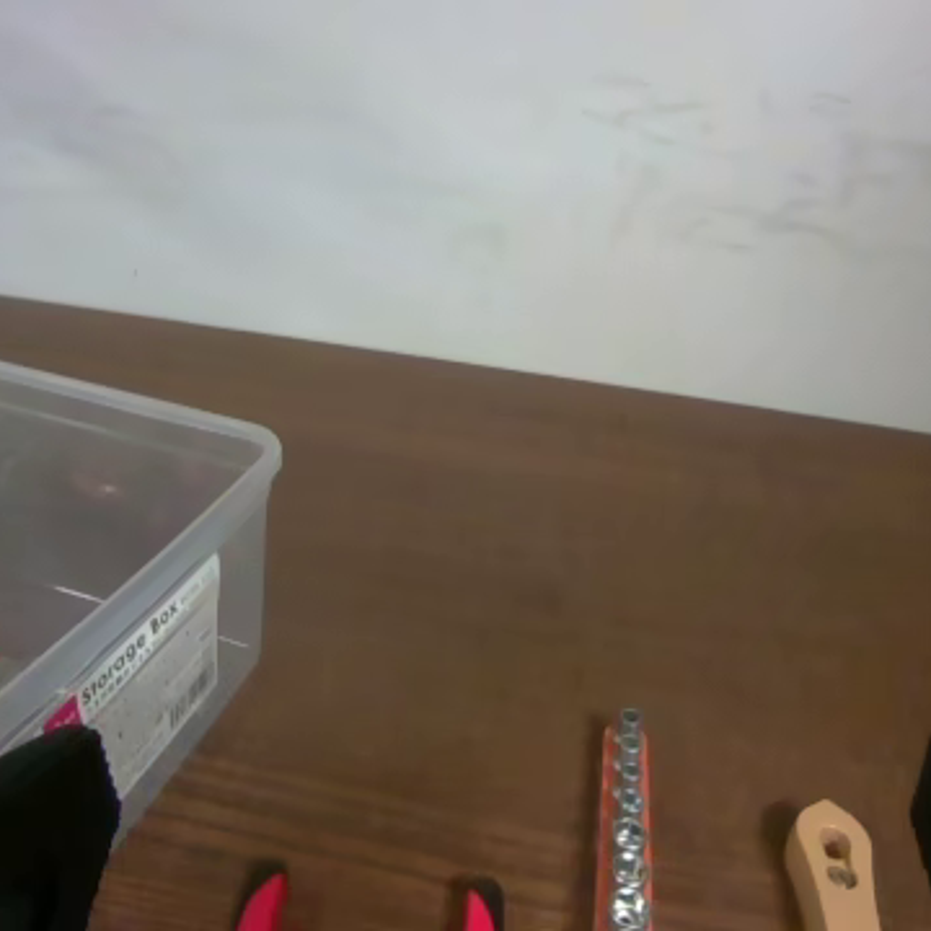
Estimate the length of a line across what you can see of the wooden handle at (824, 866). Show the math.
Physical size: about 2.8 cm
Edge pixels: (786, 871), (873, 862)
Size in pixels = sqrt((873 - 786)^2 + (871 - 862)^2) = 87 px
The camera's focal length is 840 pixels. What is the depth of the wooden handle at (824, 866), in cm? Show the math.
Distance = focal length * physical size / size in pixels = 840 * 2.8 / 87 = 27.0 cm
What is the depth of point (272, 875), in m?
0.262
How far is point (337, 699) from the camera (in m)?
0.329
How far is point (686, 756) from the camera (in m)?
0.324
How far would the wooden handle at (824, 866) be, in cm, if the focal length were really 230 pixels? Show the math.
Distance = focal length * physical size / size in pixels = 230 * 2.8 / 87 = 7.4 cm
